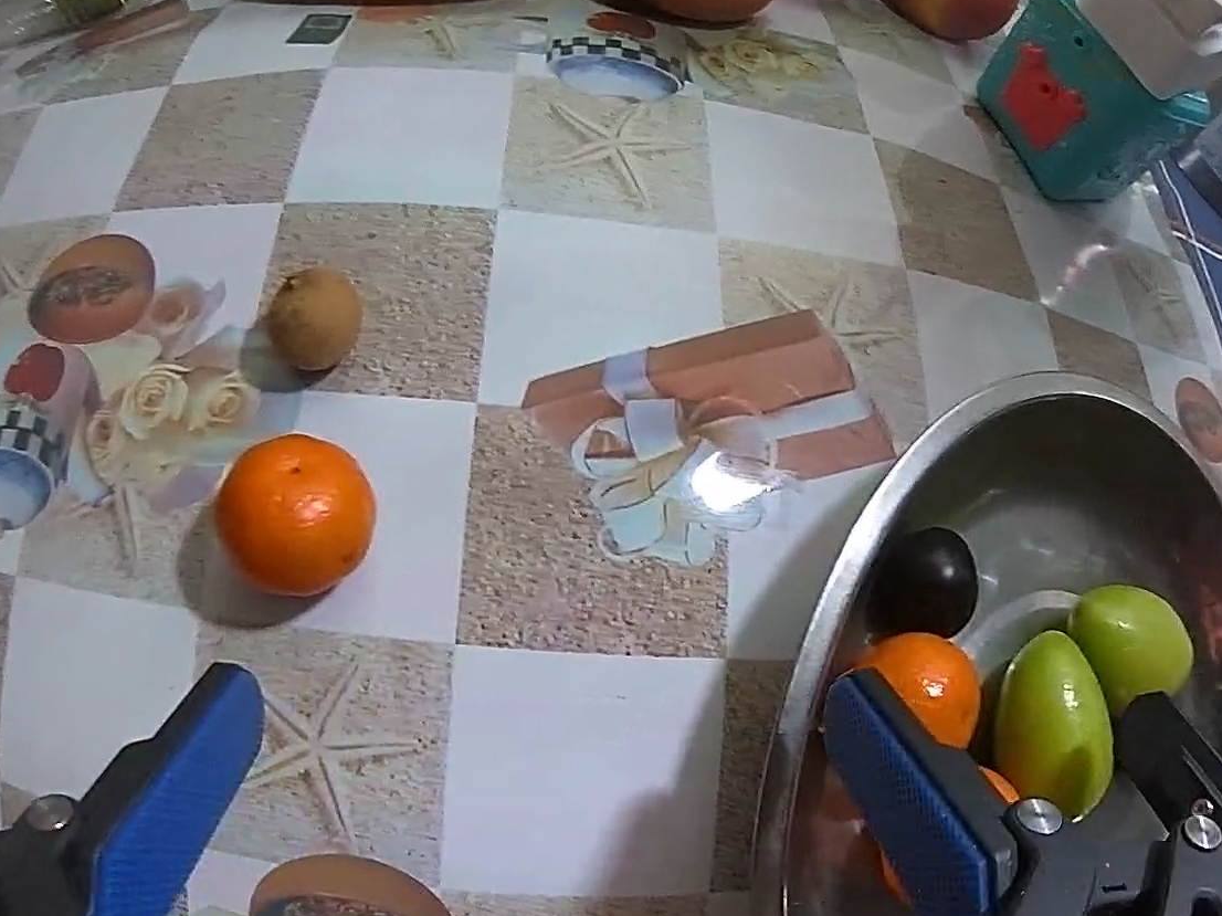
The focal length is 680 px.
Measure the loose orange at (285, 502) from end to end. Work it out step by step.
Physical span ≈ 3.6 cm
Edge pixels: (243, 452), (347, 576)
Span in the image = √((347 - 243)² + (576 - 452)²) = 162 px
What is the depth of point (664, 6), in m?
0.216
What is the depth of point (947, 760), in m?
0.077
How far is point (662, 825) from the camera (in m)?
0.148
